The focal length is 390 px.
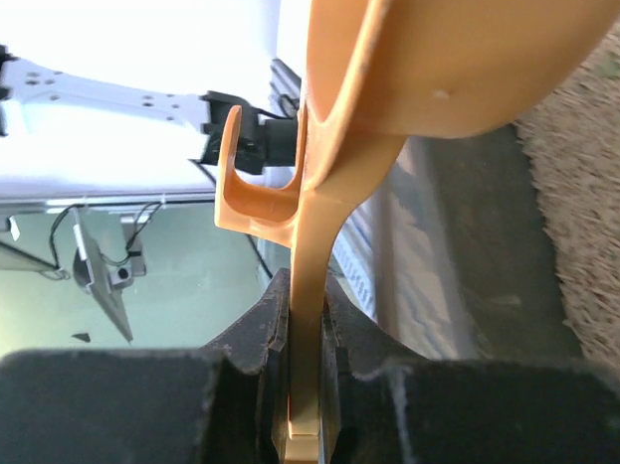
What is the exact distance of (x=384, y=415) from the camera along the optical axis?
4.8 centimetres

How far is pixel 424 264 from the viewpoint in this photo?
16.4cm

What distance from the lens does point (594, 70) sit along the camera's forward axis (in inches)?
6.03

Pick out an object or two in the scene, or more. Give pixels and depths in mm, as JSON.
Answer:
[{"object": "scoop bowl", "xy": [457, 53], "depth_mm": 55}]

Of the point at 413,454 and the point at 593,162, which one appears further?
the point at 593,162

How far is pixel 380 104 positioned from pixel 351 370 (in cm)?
4.5

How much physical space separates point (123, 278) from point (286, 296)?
93.0 centimetres

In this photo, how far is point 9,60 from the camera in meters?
0.38

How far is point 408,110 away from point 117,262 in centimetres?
97.9

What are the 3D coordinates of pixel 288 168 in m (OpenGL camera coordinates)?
(-0.032, 0.093, -0.572)

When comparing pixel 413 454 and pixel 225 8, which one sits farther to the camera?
pixel 225 8

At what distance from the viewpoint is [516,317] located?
158 mm

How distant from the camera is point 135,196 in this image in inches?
31.91

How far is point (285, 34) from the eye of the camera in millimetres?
653

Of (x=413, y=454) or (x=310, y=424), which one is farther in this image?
(x=310, y=424)

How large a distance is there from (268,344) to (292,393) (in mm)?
36

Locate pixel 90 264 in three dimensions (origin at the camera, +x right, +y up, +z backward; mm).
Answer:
(-420, -63, -738)

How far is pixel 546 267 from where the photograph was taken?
16.8cm
